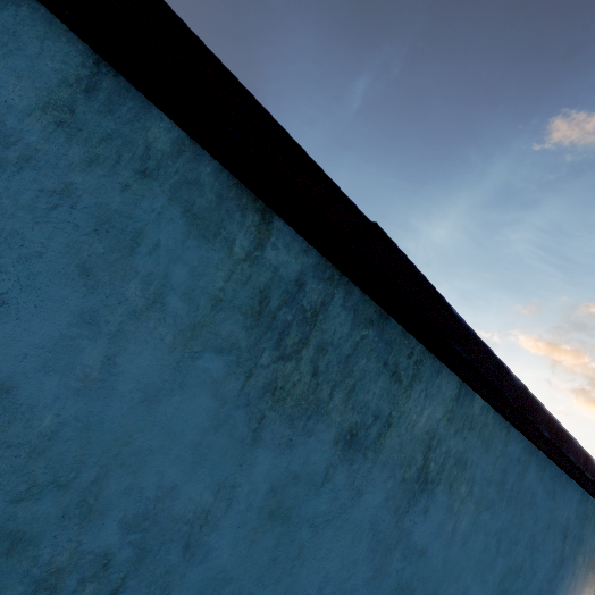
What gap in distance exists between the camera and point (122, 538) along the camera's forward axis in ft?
4.33

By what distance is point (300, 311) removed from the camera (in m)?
1.68

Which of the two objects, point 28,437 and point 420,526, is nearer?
point 28,437

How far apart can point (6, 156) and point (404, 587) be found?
9.66 ft

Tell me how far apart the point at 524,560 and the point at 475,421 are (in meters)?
1.60

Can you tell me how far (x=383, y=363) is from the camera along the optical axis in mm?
2000

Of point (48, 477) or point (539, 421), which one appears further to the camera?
point (539, 421)

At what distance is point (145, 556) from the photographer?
1.37 m

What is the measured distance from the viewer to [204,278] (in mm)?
1417

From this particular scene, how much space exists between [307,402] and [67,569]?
1.08 m

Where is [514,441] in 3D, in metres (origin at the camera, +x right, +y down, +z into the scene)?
(1.66, 1.10, 2.85)

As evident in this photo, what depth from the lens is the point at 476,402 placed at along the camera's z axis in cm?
252

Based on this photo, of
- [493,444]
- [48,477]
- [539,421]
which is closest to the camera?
[48,477]

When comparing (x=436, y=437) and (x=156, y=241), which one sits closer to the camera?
(x=156, y=241)

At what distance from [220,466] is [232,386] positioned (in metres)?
0.34

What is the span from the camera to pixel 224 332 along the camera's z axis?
1.48m

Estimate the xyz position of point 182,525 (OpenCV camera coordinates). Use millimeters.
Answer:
(-467, 918, 1443)

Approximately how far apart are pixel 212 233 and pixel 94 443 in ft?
2.85

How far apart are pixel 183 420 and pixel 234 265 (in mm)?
650

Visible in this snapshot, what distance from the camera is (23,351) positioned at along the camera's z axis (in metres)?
1.11

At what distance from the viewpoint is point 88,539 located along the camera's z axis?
1257mm

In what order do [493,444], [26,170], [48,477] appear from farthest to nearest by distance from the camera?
[493,444]
[48,477]
[26,170]

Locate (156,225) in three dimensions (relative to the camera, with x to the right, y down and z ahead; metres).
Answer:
(-0.52, -0.26, 1.30)
